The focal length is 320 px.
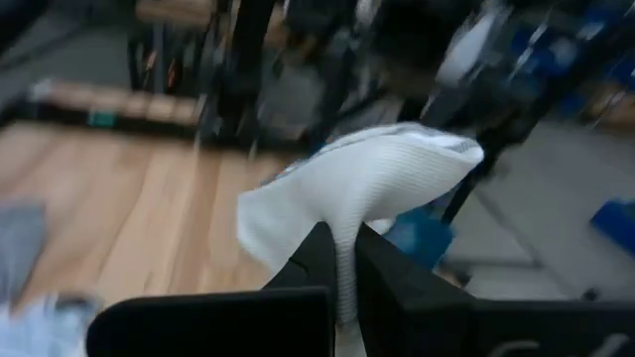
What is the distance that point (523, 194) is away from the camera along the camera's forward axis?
2692mm

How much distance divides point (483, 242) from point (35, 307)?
85.53 inches

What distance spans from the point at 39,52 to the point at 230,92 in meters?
3.237

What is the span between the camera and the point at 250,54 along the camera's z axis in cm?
55.8

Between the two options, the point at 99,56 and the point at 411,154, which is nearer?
the point at 411,154

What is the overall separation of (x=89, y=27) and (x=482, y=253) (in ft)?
14.424

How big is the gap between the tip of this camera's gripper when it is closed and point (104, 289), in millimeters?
364

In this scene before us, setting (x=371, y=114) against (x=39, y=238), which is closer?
(x=39, y=238)

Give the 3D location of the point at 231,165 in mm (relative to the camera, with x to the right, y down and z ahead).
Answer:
(-166, -32, 608)

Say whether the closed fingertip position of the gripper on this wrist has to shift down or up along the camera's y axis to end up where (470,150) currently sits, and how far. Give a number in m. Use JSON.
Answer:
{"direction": "up", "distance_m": 0.030}

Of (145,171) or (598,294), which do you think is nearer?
(145,171)

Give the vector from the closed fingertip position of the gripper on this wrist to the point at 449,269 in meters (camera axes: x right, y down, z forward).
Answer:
(0.196, 0.119, 0.395)

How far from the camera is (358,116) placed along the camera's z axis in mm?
638

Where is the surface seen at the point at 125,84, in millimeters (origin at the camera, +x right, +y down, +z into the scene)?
(-1577, -790, 2590)

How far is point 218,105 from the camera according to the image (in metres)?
0.613

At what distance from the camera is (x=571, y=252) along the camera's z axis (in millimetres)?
2159

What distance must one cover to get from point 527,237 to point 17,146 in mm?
2572

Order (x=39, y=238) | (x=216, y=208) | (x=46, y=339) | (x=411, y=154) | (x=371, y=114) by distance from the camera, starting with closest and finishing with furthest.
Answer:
(x=411, y=154), (x=46, y=339), (x=39, y=238), (x=216, y=208), (x=371, y=114)

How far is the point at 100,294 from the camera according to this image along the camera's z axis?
34.8cm

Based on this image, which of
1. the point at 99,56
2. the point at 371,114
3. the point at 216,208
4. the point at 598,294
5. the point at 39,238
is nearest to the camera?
the point at 39,238

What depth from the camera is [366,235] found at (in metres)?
0.092

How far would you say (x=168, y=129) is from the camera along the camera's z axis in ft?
2.117

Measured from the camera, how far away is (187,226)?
459 mm

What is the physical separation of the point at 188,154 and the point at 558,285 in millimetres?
2152

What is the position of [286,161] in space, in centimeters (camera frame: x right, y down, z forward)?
(-6.9, -4.3, 66.4)

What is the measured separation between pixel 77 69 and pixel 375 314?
339.5cm

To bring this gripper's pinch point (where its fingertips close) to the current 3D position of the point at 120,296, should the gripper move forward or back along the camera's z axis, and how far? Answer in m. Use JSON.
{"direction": "forward", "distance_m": 0.243}
